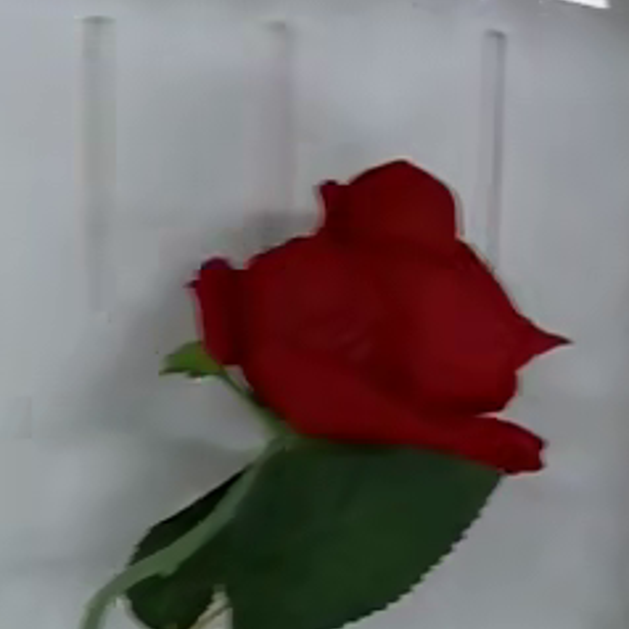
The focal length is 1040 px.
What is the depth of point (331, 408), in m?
0.24
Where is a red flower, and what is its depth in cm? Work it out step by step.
Pixel: (387, 318)
Edge pixels: (292, 426), (492, 275)
Size in pixels = sqrt((492 - 292)^2 + (426 - 275)^2) = 251 px
True size: about 5.7 cm
Distance from the camera = focal length * true size / size in pixels = 1040 * 5.7 / 251 = 23.6 cm
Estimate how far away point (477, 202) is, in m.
0.29
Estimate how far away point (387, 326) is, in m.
0.23
